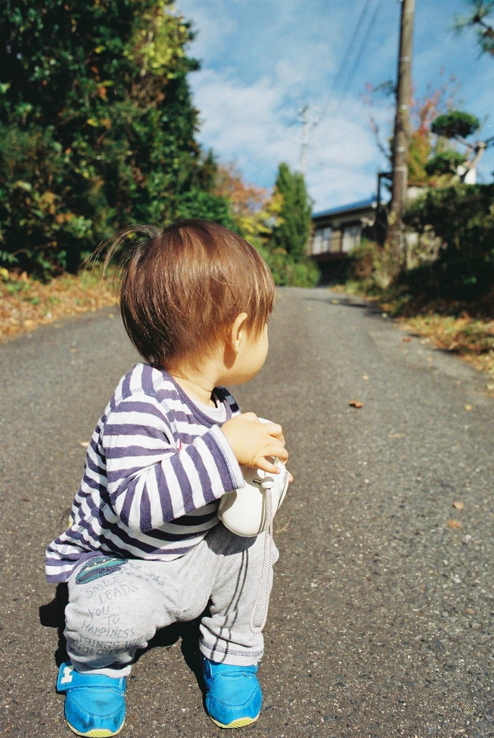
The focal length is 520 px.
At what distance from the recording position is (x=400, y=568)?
1.99 m

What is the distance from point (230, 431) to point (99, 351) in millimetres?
4155

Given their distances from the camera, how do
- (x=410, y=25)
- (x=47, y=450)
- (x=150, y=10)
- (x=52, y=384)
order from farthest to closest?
(x=410, y=25)
(x=150, y=10)
(x=52, y=384)
(x=47, y=450)

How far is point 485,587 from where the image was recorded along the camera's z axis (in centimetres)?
189

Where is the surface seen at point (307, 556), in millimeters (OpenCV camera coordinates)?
(239, 741, 2055)

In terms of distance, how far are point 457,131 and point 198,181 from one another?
198 inches

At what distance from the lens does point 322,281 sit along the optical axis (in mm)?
32656

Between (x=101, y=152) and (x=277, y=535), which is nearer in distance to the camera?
(x=277, y=535)

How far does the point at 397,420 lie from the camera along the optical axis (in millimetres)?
3551

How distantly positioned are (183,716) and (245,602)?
0.32 m

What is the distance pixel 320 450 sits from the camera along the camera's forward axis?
304cm

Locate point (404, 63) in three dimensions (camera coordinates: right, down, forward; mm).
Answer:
(3257, -6315, 10758)

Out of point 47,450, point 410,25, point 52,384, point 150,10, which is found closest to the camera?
point 47,450

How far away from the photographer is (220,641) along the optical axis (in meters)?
1.45

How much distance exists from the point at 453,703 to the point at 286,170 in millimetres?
28219

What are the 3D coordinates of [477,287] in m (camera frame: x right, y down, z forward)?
(3.04, -1.08, 6.86)

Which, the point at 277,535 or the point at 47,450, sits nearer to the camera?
the point at 277,535

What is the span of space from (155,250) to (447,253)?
23.8 ft

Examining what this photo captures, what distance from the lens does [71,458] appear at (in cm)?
282

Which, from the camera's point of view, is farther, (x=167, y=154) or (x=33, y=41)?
(x=167, y=154)

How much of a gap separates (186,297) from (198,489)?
0.50m

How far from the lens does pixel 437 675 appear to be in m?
1.50

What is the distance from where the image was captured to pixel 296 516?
234 cm
